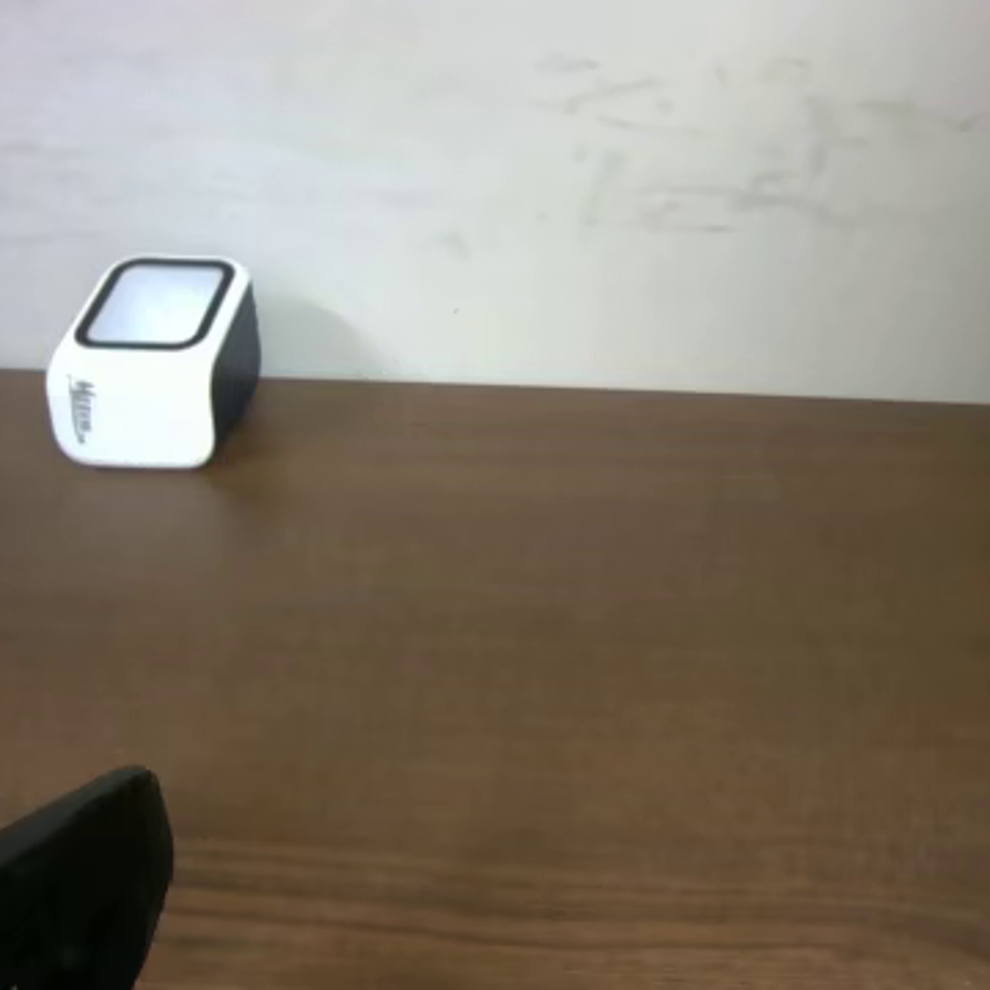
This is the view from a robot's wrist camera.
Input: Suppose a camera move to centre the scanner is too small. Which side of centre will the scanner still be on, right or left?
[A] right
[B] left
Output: [B]
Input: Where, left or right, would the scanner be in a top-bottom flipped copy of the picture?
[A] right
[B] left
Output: [B]
